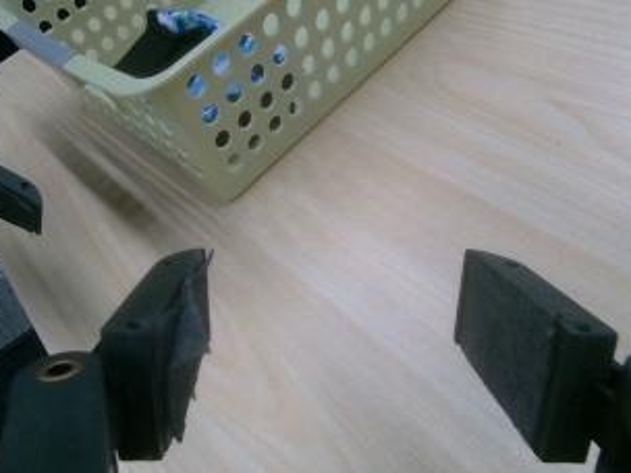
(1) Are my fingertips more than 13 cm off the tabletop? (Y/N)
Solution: N
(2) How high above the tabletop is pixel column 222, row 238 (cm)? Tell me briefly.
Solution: Pixel column 222, row 238 is 0.0 cm above the tabletop.
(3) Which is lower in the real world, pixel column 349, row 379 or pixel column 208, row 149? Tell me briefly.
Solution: Of pixel column 349, row 379 and pixel column 208, row 149, pixel column 349, row 379 is lower.
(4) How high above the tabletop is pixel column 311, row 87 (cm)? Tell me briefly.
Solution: Measured up from the tabletop, pixel column 311, row 87 is at 2.4 cm.
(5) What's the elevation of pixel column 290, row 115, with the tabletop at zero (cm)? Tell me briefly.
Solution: Pixel column 290, row 115 is 2.2 cm above the tabletop.
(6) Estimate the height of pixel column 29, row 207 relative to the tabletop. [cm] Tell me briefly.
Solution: Pixel column 29, row 207 is 6.2 cm above the tabletop.
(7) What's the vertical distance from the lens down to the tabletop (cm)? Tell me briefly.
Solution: The lens's height over the tabletop is 17.1 cm.
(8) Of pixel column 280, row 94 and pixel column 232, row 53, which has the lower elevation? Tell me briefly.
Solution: Of pixel column 280, row 94 and pixel column 232, row 53, pixel column 280, row 94 is lower.
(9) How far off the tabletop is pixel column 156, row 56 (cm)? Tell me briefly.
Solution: Measured up from the tabletop, pixel column 156, row 56 is at 3.3 cm.
